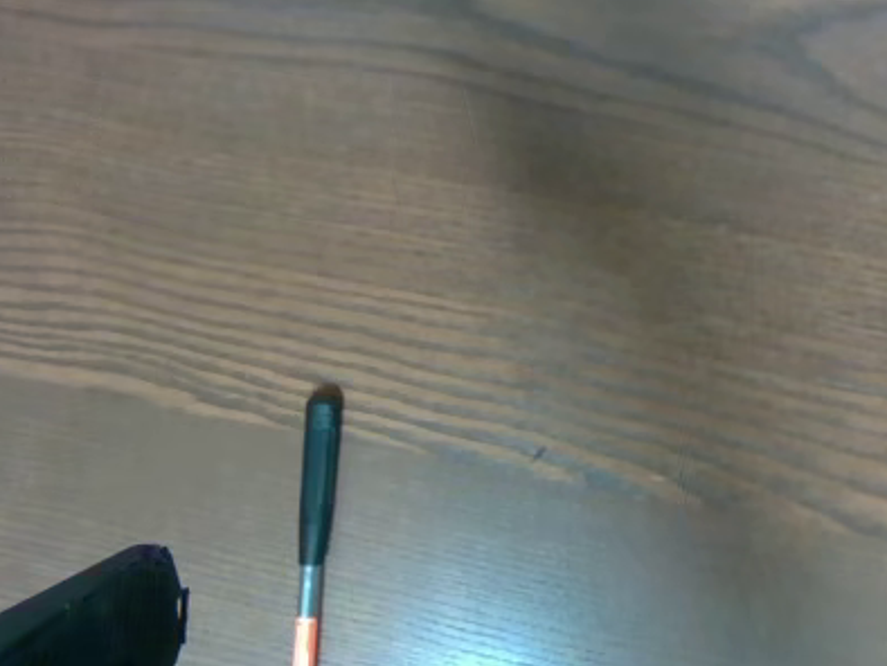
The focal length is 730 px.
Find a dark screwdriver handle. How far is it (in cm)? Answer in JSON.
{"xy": [325, 401], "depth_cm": 36.8}
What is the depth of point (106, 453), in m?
0.373
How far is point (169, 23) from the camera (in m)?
0.409
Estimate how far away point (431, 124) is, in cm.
39.7
